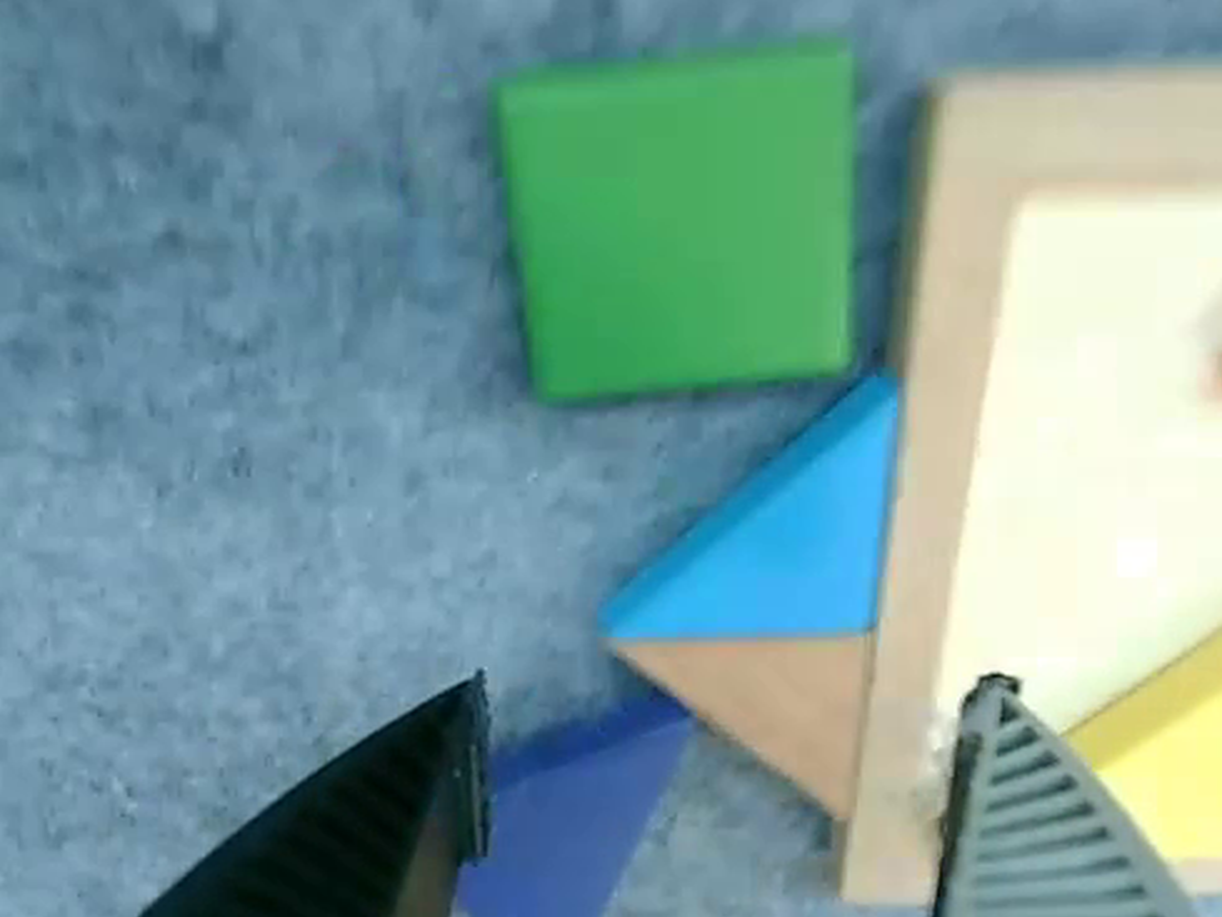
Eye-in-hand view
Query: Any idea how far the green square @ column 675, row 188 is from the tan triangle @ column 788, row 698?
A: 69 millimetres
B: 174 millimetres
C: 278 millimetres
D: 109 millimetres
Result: A
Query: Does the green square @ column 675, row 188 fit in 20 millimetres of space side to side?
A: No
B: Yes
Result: A
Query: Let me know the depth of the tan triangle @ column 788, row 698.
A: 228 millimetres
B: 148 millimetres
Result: B
